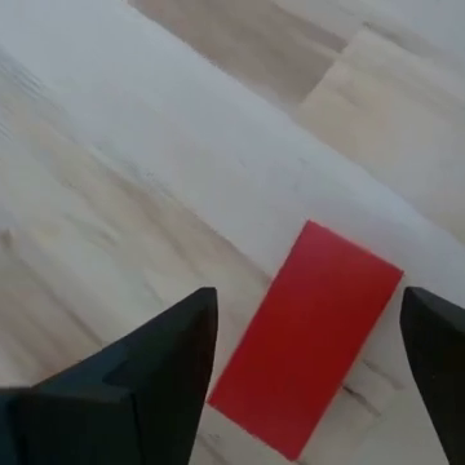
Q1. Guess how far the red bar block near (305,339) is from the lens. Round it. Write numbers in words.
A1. Eleven centimetres.

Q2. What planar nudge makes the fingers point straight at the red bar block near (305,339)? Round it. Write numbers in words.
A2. Left zero centimetres, then down one centimetre.

